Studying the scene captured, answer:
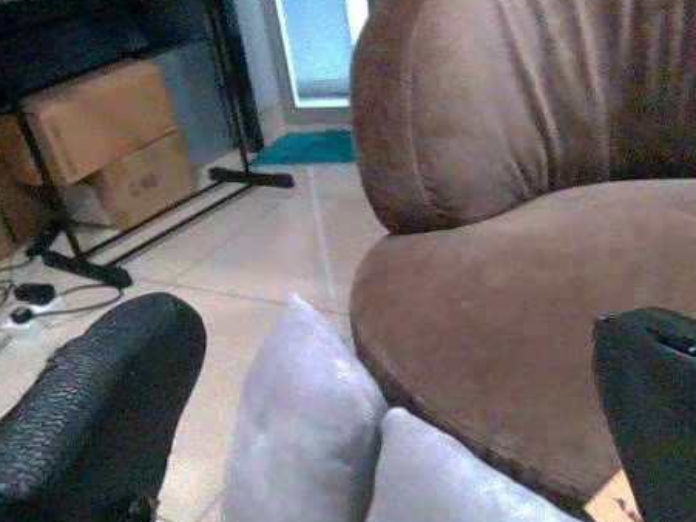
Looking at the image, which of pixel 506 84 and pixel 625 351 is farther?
pixel 506 84

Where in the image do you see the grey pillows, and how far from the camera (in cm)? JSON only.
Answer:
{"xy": [309, 456], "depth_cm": 52.5}

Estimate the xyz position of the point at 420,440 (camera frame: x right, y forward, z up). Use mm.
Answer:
(57, 481, -140)

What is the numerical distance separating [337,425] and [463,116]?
14.78 inches

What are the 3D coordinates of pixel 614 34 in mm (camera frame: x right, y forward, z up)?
(315, 747, 265)

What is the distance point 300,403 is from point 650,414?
0.49 meters

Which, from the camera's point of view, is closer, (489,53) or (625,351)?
(625,351)

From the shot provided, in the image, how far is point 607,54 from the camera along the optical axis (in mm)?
752

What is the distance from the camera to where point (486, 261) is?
615mm

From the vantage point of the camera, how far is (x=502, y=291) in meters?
0.56

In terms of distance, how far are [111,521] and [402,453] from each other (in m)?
0.43

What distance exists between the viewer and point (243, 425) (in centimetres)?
62.3

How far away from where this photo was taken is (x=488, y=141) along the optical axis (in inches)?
28.48

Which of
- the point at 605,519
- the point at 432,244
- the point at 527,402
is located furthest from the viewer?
the point at 432,244

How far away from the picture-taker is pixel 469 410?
491 millimetres

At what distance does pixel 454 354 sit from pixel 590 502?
16.3 centimetres

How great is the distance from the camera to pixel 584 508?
40.0 cm

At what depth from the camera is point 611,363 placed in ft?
0.30
